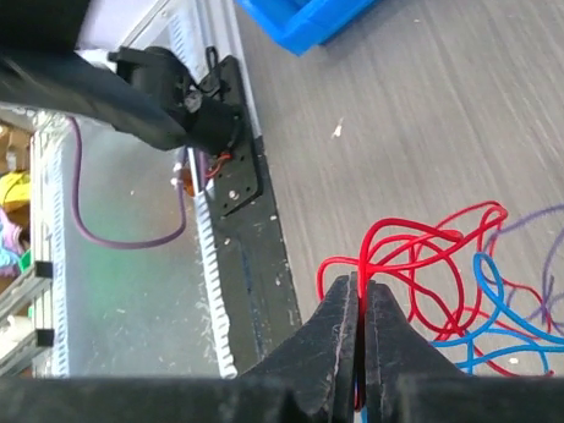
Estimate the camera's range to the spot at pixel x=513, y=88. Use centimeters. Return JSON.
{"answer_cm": 39.7}

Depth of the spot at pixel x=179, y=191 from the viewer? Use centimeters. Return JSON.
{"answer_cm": 71.1}

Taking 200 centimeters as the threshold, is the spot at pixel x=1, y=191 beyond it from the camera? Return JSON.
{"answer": true}

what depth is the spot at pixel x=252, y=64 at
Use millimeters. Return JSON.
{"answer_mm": 657}

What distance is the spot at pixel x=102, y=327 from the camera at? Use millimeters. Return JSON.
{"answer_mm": 784}

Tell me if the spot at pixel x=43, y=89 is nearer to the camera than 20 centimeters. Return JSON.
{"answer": false}

